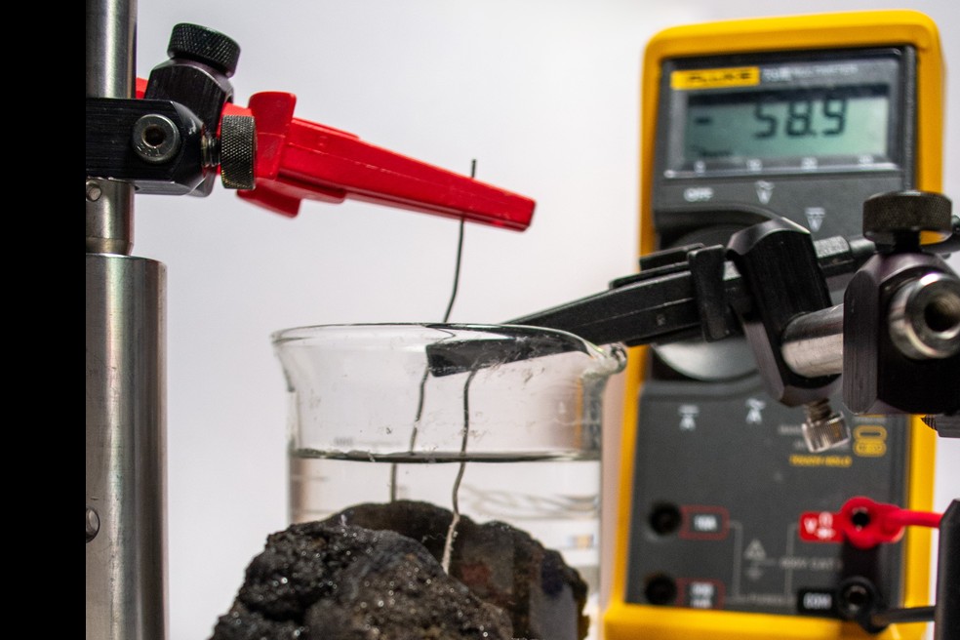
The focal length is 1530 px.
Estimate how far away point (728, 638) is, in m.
0.404
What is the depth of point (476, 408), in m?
0.338
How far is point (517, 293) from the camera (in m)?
0.473
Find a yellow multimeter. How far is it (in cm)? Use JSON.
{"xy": [715, 397], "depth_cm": 42.6}
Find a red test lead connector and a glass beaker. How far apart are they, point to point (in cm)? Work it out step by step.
Red test lead connector: at (358, 170), depth ~ 34.4 cm
Glass beaker: at (460, 443), depth ~ 34.0 cm
Difference across the image ~ 6.5 cm
Depth difference = 34.4 - 34.0 = 0.4 cm
Total distance = sqrt(difference across the image**2 + depth difference**2) = sqrt(6.5**2 + 0.4**2) = 6.5 cm
